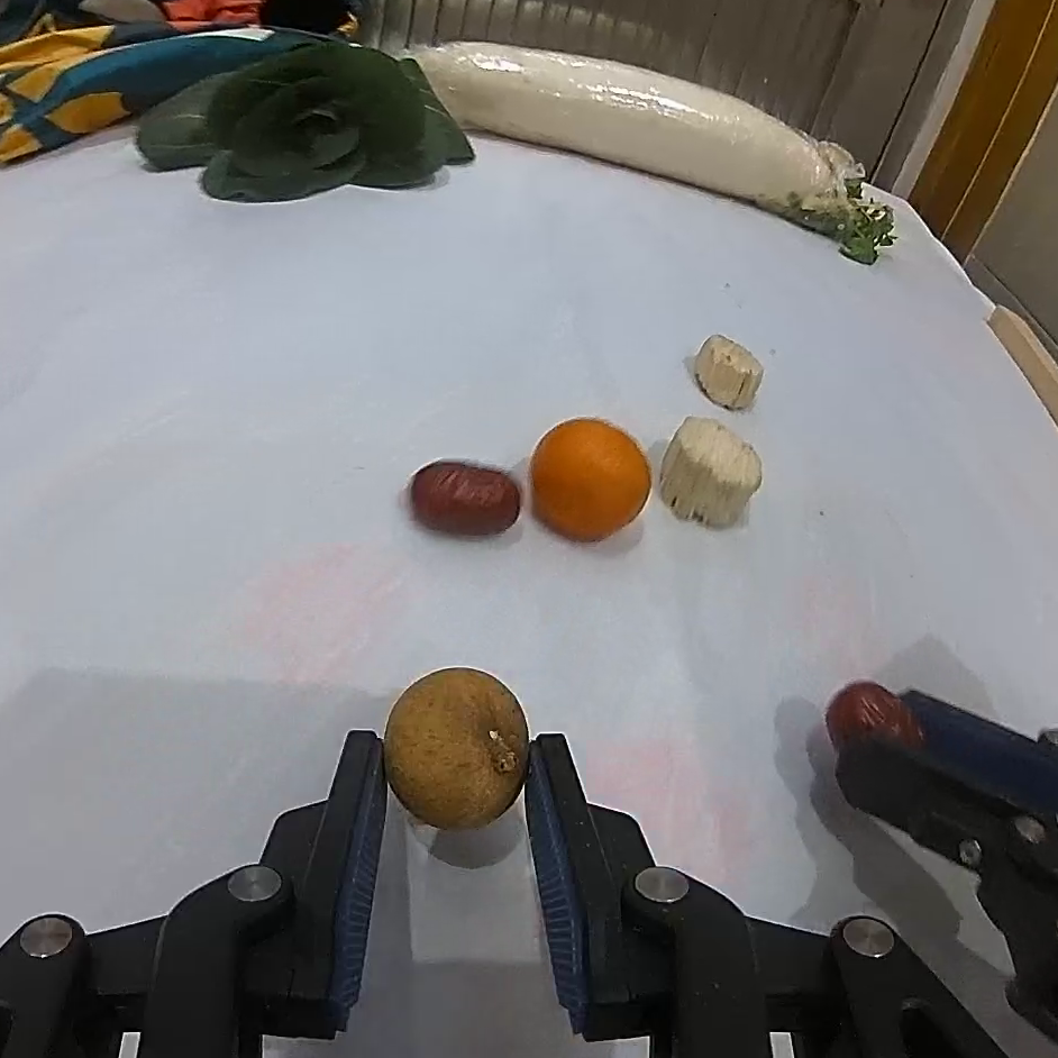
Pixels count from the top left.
Any idea how wide the brown fruit at (x=475, y=501) is? Tell me briefly.
1.9 centimeters
how long is the brown fruit at (x=475, y=501)
Tell me briefly.
It's 2.9 centimeters long.
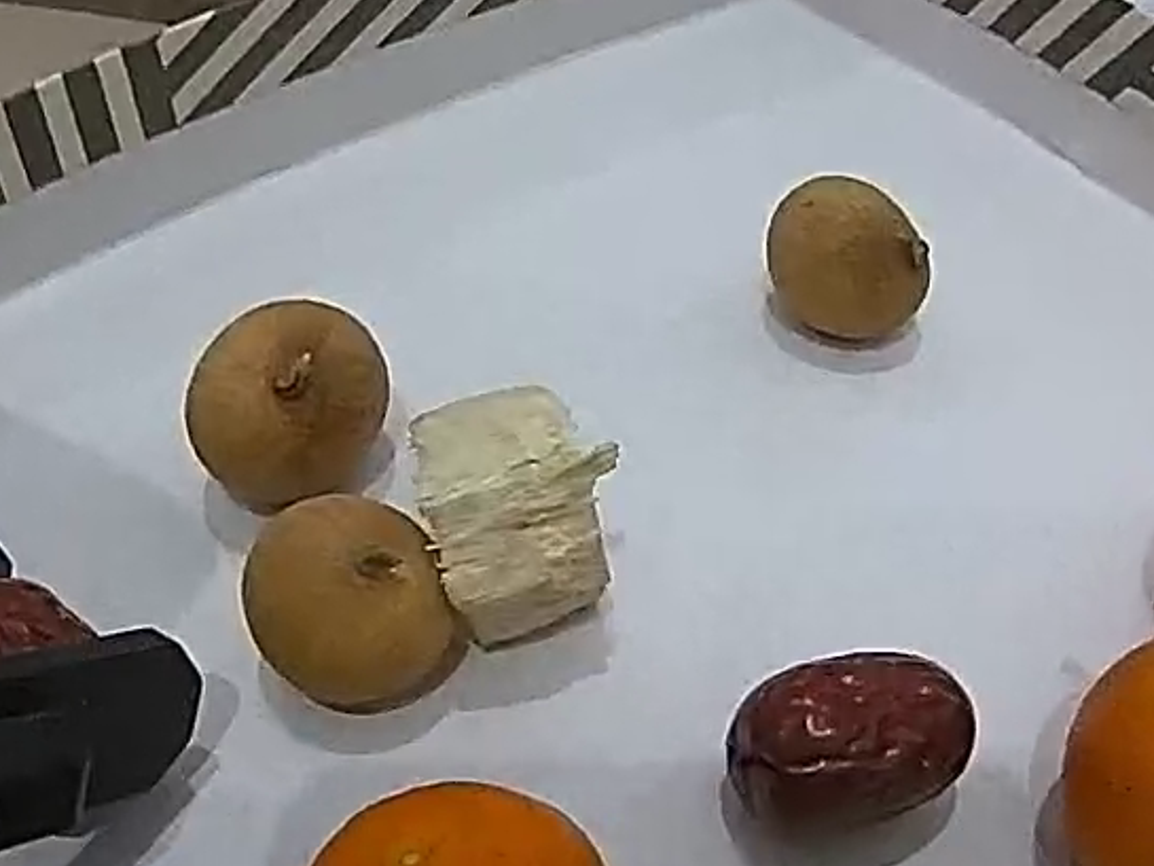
Any idea how wide the red date at (x=862, y=740) is? Tell me briefly.
1.8 centimeters
